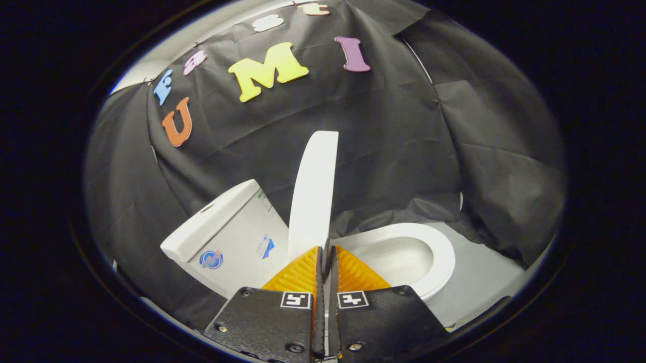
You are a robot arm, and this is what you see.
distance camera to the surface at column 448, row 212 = 952 mm
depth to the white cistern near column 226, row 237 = 274 mm
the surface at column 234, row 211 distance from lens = 336 mm
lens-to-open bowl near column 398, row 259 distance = 450 mm
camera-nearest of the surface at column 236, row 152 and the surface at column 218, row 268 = the surface at column 218, row 268
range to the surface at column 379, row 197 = 1075 mm
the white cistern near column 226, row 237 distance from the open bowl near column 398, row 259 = 510 mm
